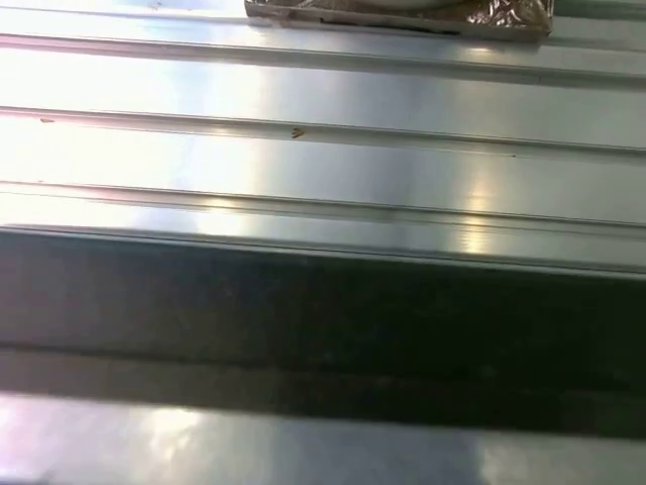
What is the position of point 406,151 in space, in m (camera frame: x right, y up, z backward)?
(0.043, 0.048, -0.202)

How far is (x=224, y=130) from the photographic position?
0.677 ft

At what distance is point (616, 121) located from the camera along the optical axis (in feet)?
0.667

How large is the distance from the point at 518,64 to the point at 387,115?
0.075 m

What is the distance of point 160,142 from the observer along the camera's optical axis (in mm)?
203

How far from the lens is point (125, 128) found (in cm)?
20.5

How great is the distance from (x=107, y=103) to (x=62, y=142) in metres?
0.030

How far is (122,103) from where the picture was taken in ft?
0.683

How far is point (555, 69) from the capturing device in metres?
0.207

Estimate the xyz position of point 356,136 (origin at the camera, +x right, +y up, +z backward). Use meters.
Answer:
(0.019, 0.056, -0.206)

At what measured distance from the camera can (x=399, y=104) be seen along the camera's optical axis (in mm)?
207

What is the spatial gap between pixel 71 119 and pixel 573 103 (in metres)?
0.261

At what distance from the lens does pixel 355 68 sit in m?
0.210

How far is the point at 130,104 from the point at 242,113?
59mm

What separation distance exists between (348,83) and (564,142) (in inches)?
4.51

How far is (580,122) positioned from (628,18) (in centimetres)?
6.5

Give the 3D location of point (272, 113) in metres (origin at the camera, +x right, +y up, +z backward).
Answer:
(-0.025, 0.069, -0.207)

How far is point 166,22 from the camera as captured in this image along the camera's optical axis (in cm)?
21.4
